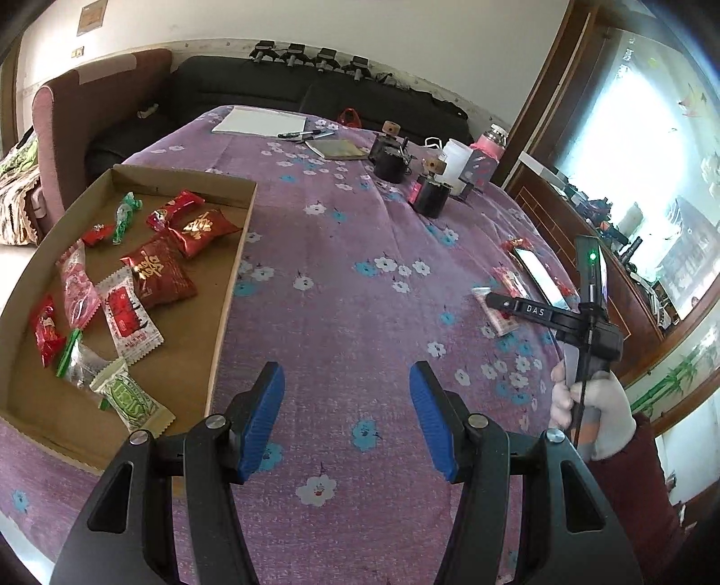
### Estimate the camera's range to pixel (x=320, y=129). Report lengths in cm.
~56.9 cm

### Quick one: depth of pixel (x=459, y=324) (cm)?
~28.7 cm

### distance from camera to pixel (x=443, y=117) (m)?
~1.326 m

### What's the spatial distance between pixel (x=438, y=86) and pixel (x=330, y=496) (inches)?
~76.1 in

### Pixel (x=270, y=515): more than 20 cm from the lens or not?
No

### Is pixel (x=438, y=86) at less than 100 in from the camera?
Yes

